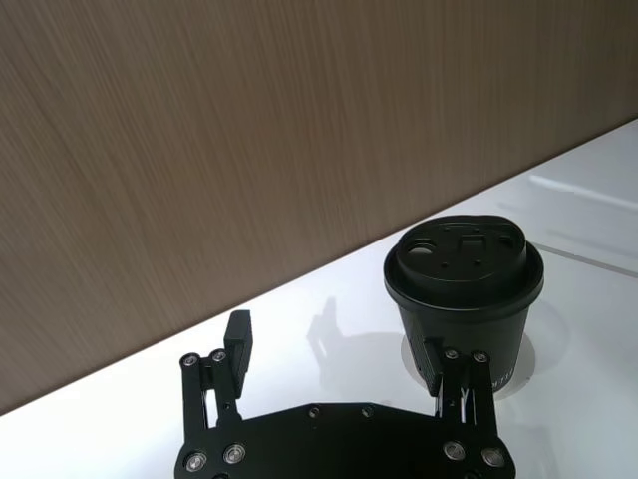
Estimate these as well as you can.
### What is the depth separation between the surface at (529, 234) and the surface at (509, 118), the farther of the two? Reply in plain English.
It's 0.069 meters deeper.

### Which is nearer to the camera, would you say: the surface at (363, 28) or the surface at (613, 381)? Reply in plain English.
The surface at (613, 381) is nearer the lens.

### From the camera's viewpoint, is the cup at (465, 289) closer in than the surface at (198, 125)?
yes

### Do you think the surface at (615, 133) or the surface at (222, 261) is closer to the camera? Reply in plain English.
Closer: the surface at (222, 261)

### Say how far the surface at (363, 28) is from the cup at (465, 289). Reply in plain English.
Estimated: 0.265 meters.

### For the log: distance between the surface at (529, 234) and the surface at (615, 133)? Reply in plain English.
Around 0.302 meters.

